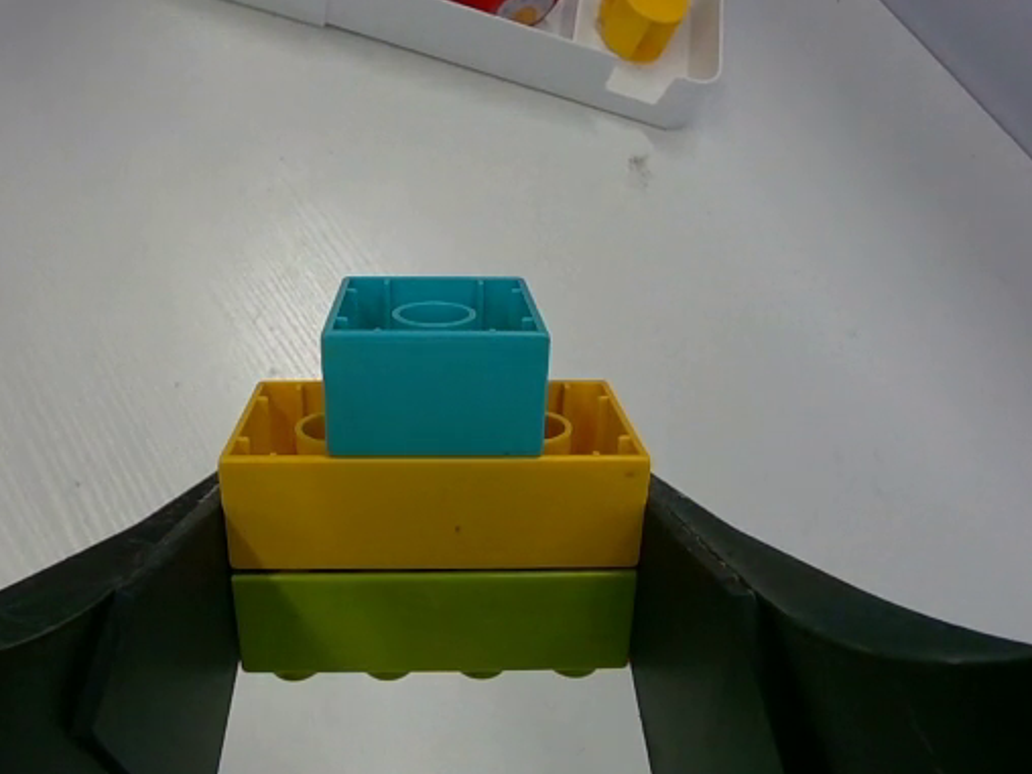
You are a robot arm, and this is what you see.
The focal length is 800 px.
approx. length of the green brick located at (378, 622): 6.2 cm
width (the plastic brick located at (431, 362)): 3.1 cm
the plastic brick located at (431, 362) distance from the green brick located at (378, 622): 4.5 cm
